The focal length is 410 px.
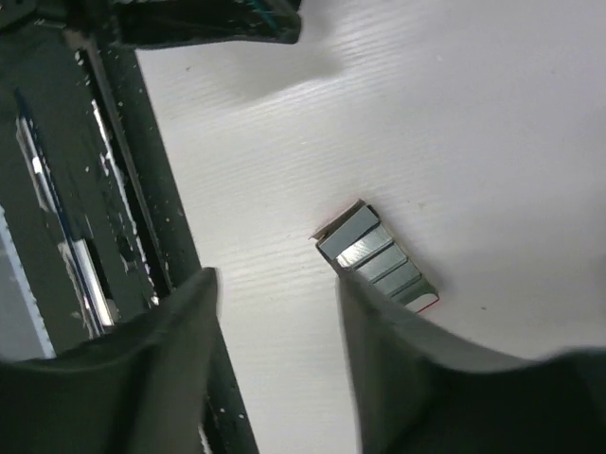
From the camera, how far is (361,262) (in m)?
0.25

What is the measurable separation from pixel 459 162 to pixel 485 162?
0.01 metres

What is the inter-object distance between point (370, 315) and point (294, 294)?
0.17 metres

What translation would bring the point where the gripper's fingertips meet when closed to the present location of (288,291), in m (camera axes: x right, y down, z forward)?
(-0.001, 0.026, 0.122)

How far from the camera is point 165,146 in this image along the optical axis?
10.64 inches

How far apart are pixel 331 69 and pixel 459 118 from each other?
0.08 meters

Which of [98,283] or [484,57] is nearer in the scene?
[484,57]

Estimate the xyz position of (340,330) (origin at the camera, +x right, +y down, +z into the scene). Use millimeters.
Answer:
(24, 68, 268)

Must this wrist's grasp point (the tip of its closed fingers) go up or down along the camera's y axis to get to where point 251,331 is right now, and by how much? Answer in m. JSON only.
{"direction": "down", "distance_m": 0.056}

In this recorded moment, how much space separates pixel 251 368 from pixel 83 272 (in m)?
0.15

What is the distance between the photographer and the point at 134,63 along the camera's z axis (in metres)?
0.27

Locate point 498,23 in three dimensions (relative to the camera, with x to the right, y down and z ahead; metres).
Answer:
(0.099, -0.103, 0.211)

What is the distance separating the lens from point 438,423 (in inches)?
2.52

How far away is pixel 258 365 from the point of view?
28.9cm

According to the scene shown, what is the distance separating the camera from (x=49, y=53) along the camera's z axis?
0.27 m

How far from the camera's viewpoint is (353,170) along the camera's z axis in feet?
0.80

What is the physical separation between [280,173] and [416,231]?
0.09 metres

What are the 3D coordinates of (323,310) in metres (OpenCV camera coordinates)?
(0.013, 0.055, 0.268)

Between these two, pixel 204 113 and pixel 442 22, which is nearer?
pixel 442 22

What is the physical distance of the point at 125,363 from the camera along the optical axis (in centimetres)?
6.6

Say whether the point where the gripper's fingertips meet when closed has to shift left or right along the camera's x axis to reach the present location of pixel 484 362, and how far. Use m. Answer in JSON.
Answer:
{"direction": "right", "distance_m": 0.037}

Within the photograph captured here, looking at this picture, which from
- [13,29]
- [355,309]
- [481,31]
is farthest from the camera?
[13,29]

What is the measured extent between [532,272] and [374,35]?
0.518ft

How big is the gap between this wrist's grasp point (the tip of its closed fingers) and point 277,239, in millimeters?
116

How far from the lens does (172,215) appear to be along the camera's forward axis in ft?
0.93

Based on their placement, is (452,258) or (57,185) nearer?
(452,258)

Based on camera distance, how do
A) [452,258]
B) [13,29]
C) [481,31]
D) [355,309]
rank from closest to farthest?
1. [355,309]
2. [481,31]
3. [452,258]
4. [13,29]
